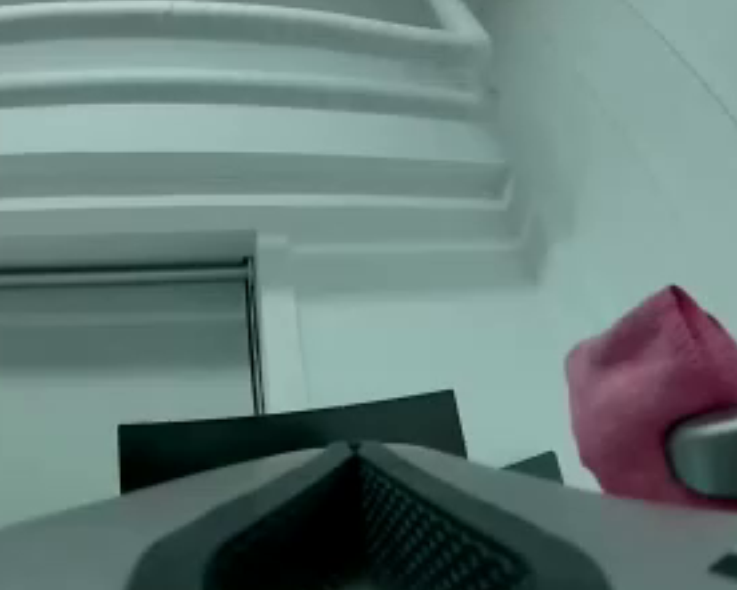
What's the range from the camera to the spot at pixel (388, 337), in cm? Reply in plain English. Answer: Estimated at 118.8 cm.
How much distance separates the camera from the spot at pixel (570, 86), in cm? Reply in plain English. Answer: It's 119.7 cm away.
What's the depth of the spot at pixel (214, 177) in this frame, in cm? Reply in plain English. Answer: Roughly 116.6 cm from the viewpoint.
